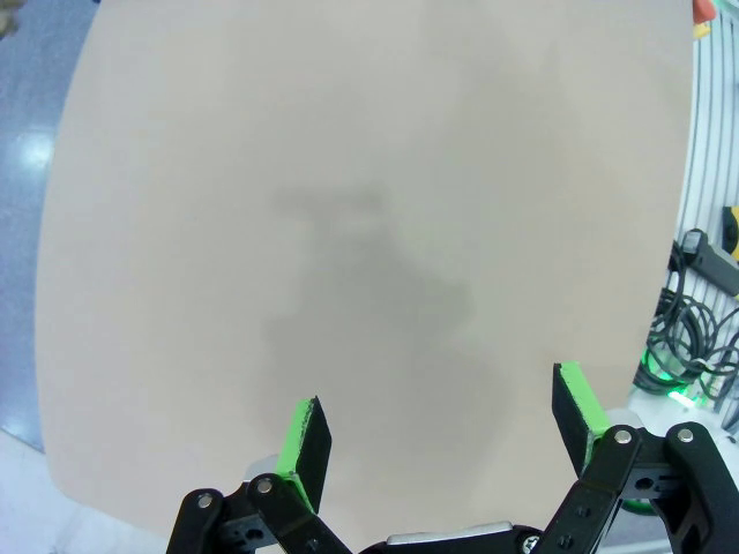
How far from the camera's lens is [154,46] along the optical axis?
0.277 meters

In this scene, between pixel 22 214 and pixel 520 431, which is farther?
pixel 22 214

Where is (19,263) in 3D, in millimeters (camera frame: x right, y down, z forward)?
(-1285, -119, 1094)

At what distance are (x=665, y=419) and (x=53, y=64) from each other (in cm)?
186.1

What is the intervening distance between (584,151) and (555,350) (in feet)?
0.576

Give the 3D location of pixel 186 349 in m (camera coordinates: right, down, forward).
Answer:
(-0.164, 0.045, 0.330)

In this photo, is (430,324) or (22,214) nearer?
(430,324)

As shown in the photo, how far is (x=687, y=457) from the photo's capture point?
74mm

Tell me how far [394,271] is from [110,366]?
0.275 meters

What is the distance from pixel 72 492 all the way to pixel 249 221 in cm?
38.6

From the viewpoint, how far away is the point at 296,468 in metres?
0.099

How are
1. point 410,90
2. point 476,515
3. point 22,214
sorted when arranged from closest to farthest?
point 410,90 < point 476,515 < point 22,214

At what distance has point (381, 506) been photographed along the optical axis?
36.7 cm

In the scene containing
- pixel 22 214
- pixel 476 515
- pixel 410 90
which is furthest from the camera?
pixel 22 214

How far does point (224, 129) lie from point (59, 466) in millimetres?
409

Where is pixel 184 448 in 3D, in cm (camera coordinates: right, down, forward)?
(-18.3, 14.3, 34.7)

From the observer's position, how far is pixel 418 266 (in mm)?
326

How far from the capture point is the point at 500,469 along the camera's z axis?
14.40 inches

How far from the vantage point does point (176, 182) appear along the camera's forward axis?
0.996 feet

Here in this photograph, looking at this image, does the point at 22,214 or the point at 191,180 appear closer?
the point at 191,180

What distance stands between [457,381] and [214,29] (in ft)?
1.197

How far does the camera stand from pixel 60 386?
33.1 centimetres

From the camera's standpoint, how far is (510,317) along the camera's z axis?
1.106 ft
